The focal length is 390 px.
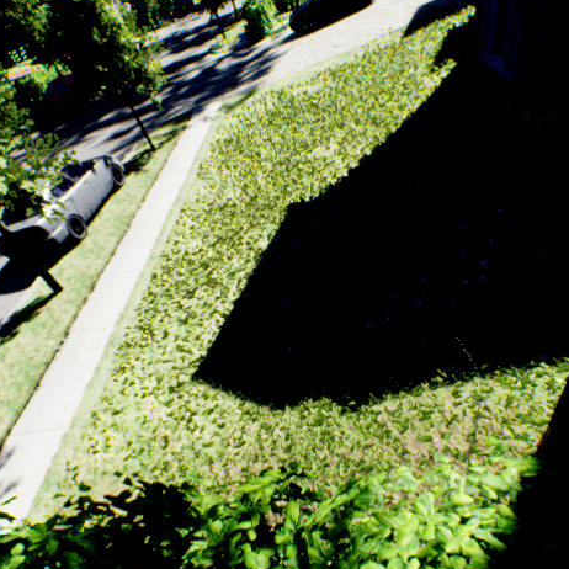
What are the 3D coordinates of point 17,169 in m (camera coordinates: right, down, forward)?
(-5.26, -2.24, 8.19)

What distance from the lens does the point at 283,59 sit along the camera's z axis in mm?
19806

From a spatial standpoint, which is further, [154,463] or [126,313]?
[126,313]

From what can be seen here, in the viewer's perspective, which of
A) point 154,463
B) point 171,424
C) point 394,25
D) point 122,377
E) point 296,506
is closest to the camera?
point 296,506

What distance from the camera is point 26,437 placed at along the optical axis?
658 centimetres

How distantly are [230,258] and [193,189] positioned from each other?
4.50 metres

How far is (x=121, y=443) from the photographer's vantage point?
6043 mm

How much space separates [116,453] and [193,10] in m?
58.9

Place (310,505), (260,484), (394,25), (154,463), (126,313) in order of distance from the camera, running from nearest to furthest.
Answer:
(260,484) → (310,505) → (154,463) → (126,313) → (394,25)

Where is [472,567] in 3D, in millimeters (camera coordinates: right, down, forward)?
(755, 1138, 1486)

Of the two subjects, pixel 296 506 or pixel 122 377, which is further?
pixel 122 377

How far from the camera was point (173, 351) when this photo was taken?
23.6 ft

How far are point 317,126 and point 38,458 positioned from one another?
10707mm

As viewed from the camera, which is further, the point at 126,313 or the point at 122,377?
the point at 126,313

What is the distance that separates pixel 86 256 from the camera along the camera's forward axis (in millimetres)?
10755

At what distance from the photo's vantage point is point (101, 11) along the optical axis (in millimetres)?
12733

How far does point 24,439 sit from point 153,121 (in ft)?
53.1

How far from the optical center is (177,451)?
562cm

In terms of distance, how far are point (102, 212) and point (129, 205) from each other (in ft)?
3.08

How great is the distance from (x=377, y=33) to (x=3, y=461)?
18752 mm

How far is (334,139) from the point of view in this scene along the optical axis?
438 inches

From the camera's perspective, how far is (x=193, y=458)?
5393mm

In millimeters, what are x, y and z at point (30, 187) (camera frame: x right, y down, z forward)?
(-5449, -2042, 8858)
